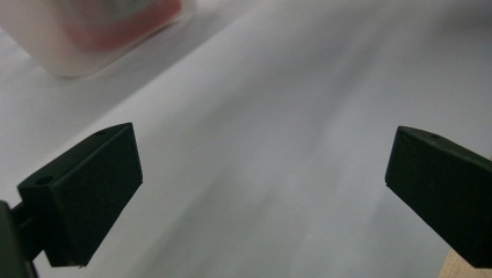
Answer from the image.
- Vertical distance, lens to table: 5.1 in
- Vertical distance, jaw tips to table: 1.3 in
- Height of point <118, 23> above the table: 1.1 in
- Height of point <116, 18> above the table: 1.2 in
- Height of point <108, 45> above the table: 0.7 in
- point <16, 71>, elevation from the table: 0.0 in
